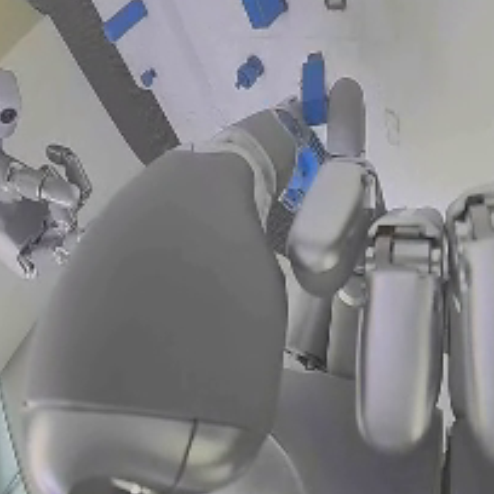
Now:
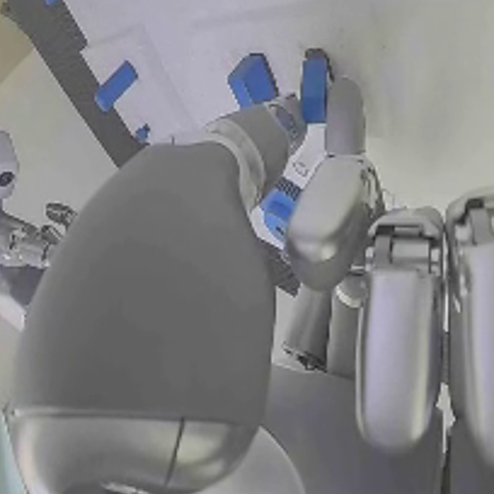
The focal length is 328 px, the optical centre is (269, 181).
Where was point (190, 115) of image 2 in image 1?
[196, 54]
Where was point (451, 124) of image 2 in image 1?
[457, 27]
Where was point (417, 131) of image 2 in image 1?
[423, 38]
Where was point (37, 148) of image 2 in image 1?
[43, 115]
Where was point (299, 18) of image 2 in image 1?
out of view
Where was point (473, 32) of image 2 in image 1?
out of view
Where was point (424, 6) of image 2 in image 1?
out of view
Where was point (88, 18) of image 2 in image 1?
out of view
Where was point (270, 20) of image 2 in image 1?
out of view
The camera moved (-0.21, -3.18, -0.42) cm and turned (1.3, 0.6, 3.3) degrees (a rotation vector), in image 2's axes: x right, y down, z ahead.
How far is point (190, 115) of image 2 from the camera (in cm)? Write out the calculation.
Match in image 1: (196, 54)
Lens distortion: too large to triangulate
Depth by eye ~ 25.8 cm
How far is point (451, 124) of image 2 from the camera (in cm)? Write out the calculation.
Match in image 1: (457, 27)
Lens distortion: too large to triangulate
Depth by eye ~ 11.5 cm
